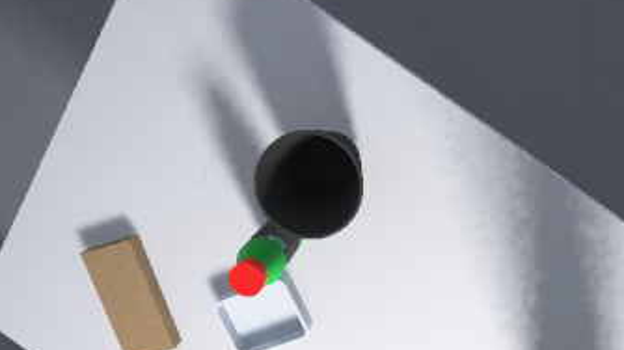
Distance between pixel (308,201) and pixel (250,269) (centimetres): 10
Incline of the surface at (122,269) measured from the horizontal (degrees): 0
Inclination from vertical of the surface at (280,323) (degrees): 90
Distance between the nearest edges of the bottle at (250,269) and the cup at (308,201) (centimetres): 3
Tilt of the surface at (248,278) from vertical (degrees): 89
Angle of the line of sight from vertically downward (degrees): 16
